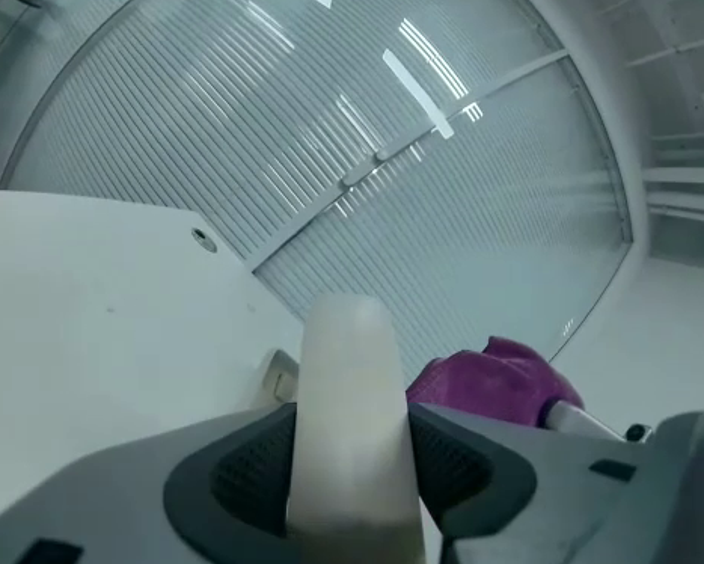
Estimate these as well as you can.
I wonder if the cloth near (496,380) is further away from the camera than the handset near (350,438). Reply YES or NO.
YES
If I'm looking through this camera, how far away is the point at (263,153)?
Around 50.2cm
The point at (528,195) — depth?
Around 64.2cm
hey which is further back, the point at (198,392) or the point at (418,255)
The point at (418,255)
I want to know how far the point at (317,279) is from the camera.
Around 60.6cm
